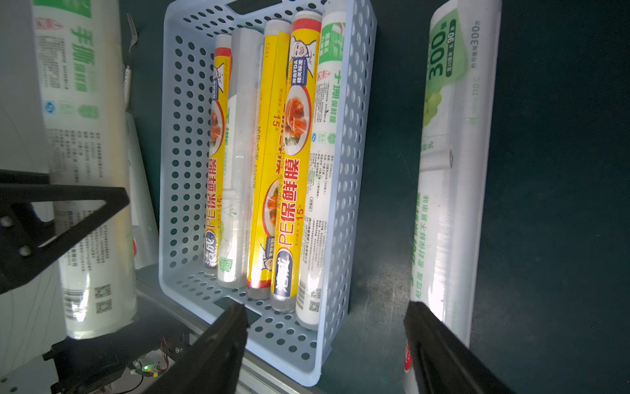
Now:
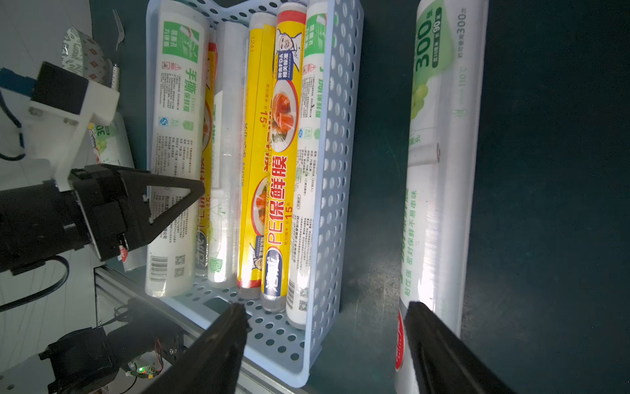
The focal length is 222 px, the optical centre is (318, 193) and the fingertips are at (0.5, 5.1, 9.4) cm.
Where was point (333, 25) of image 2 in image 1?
[351, 35]
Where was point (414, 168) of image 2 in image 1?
[426, 173]
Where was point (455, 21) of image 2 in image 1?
[469, 32]
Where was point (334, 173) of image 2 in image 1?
[347, 177]
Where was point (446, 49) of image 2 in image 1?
[460, 59]
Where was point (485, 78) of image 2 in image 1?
[496, 87]
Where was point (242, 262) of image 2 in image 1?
[252, 262]
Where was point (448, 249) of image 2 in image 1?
[459, 253]
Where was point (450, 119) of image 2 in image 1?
[462, 126]
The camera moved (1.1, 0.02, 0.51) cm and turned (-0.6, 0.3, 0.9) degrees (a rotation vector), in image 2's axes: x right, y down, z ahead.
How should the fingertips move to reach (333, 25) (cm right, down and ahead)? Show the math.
Same point in image 1: (351, 35)
Lens distortion: small
Corrected for the turn = (351, 35) rotated by (0.6, -0.3, -0.9) degrees = (348, 31)
Disparity in x = 348 − 333 = 15 px
Pixels from centre = 348 − 318 = 30 px
Depth = (focal length × move right − pixels from centre × move ahead) ÷ disparity = (222 × 1.1 − 30 × 0.51) ÷ 15 = (244.2 − 15.3) ÷ 15 = 228.9 ÷ 15 = 15.3 cm
Right of the camera ≈ 1.1 cm
Down from the camera ≈ -10.8 cm
Offset = (right, down, depth) − fingertips = (1.1, -10.8, 15.3) − (0.5, 5.1, 9.4) = (0.6, -15.9, 5.9) cm
Between the fingers? no
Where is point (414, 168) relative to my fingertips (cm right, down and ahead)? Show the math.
Same point in image 1: (426, 173)
Lens distortion: small, but non-square pixels can throw off triangulation
Estimated depth ≈ 17.6 cm
Right of the camera ≈ 7.6 cm
Down from the camera ≈ -1.8 cm
Offset = (right, down, depth) − fingertips = (7.6, -1.8, 17.6) − (0.5, 5.1, 9.4) = (7.1, -6.9, 8.2) cm
Between the fingers? no
